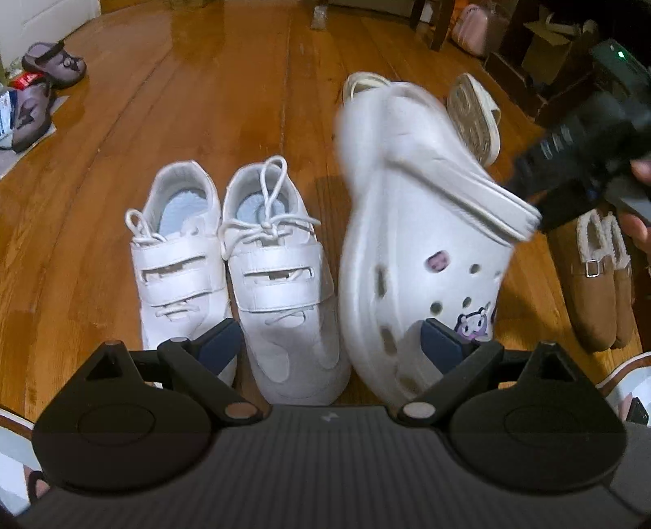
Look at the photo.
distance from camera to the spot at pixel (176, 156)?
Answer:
0.404 meters
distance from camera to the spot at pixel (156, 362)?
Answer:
0.081 meters
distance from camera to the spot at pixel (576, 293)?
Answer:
0.350 meters
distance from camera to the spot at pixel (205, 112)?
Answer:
0.464 meters
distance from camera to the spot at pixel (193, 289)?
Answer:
0.237 meters
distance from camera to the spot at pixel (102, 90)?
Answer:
0.490 meters
